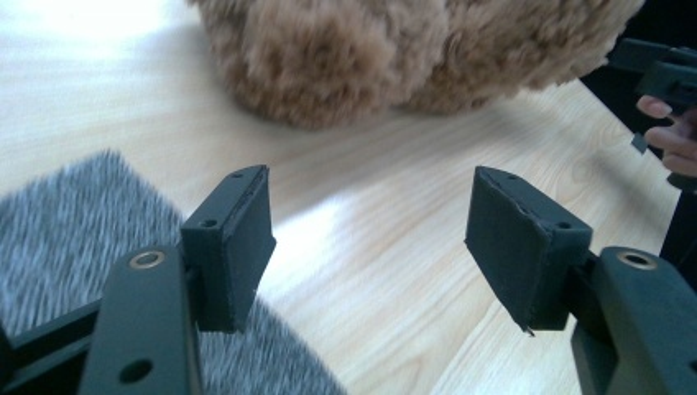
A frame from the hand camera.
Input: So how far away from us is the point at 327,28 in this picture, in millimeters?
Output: I'd say 171 millimeters.
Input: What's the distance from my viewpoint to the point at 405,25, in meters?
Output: Its depth is about 0.191 meters.
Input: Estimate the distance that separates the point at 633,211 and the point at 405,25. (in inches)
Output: Approximately 12.9 inches.
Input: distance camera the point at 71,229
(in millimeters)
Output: Somewhere near 144 millimeters.
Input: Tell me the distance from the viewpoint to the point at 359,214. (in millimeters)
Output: About 210 millimeters from the camera.
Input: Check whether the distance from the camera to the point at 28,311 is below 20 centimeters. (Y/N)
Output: Y
